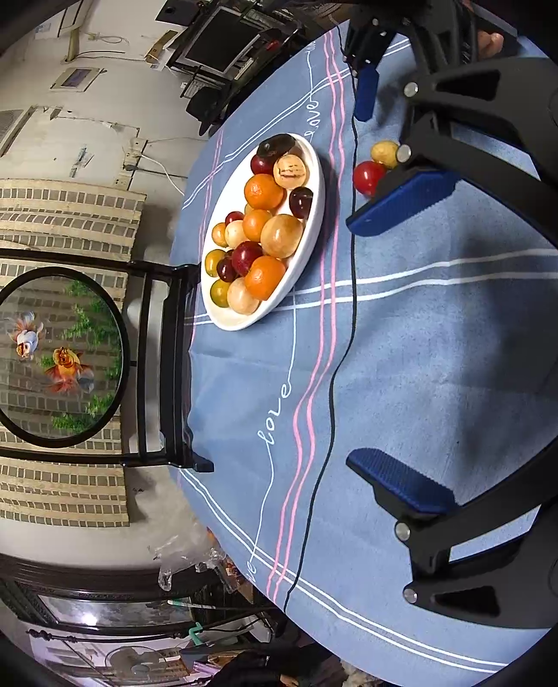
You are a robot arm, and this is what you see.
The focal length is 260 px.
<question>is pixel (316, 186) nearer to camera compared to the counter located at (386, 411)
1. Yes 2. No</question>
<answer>2</answer>
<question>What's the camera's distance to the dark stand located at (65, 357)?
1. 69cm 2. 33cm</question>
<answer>2</answer>
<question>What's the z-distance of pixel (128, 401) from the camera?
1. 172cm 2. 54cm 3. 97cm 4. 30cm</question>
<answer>3</answer>
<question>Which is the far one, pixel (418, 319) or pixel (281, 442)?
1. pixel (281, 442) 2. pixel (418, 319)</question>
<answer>1</answer>
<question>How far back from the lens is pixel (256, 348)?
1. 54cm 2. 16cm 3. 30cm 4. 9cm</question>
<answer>3</answer>
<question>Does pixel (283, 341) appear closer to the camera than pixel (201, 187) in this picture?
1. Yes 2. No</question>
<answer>1</answer>
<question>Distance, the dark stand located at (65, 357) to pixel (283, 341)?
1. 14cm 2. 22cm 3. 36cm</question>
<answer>3</answer>
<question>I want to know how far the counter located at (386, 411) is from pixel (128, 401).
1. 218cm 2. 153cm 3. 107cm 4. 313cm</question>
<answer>3</answer>
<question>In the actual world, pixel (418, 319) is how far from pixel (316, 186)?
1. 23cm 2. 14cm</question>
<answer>2</answer>
